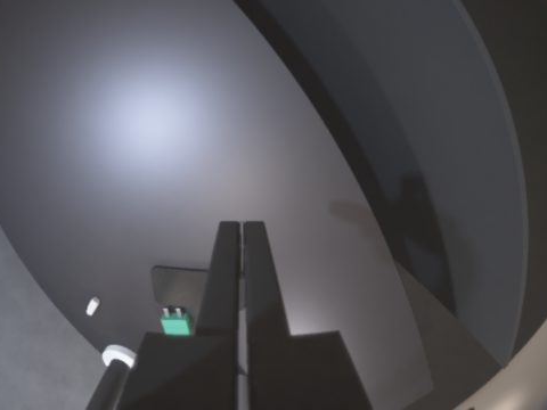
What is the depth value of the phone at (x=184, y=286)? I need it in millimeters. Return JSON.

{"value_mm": 355}

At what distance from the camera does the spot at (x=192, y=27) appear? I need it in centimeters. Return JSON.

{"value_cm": 27.1}

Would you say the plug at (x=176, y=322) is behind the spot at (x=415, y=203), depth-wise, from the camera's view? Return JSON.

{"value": false}

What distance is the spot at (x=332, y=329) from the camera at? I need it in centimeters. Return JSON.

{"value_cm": 41.4}

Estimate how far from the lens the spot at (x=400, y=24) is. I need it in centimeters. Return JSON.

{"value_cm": 30.4}

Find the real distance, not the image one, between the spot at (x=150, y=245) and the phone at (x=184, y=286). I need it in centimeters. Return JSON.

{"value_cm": 8.1}

